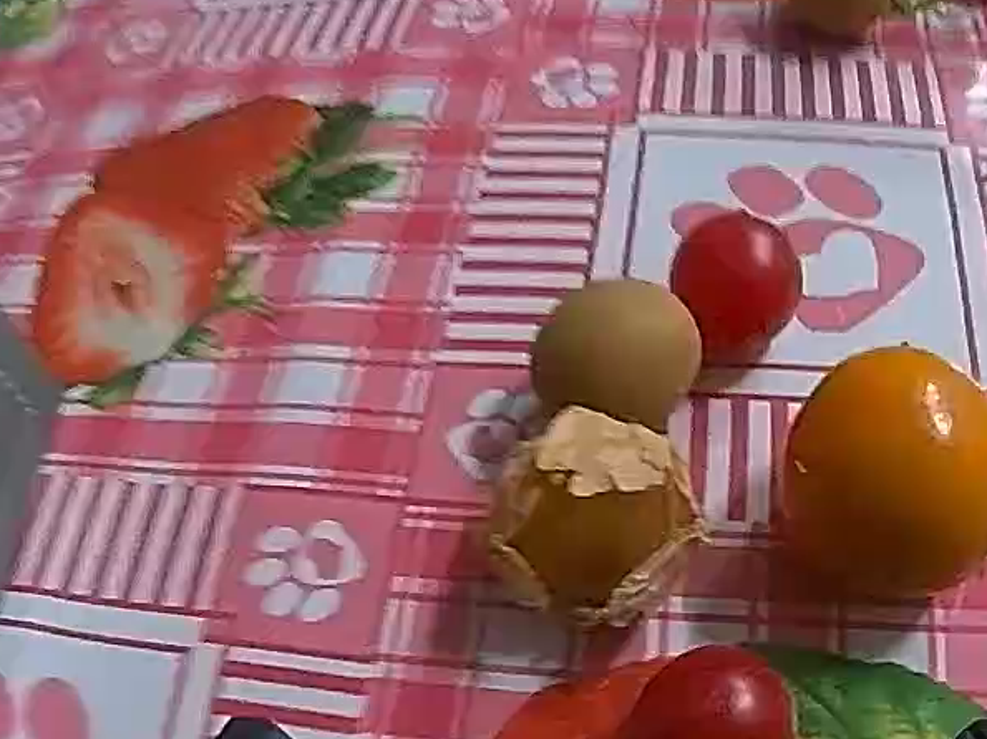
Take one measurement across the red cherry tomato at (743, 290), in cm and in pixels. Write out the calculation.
True size ~ 2.2 cm
Edges: (708, 219), (768, 339)
Size in the image = sqrt((768 - 708)**2 + (339 - 219)**2) = 134 px
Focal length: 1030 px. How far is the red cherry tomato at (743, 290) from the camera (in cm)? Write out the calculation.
Distance = focal length * true size / size in the image = 1030 * 2.2 / 134 = 16.9 cm
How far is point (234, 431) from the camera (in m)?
0.175
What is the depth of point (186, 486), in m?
0.170
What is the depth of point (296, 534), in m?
0.164
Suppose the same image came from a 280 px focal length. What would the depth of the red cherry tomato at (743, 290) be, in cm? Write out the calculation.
Distance = focal length * true size / size in the image = 280 * 2.2 / 134 = 4.6 cm
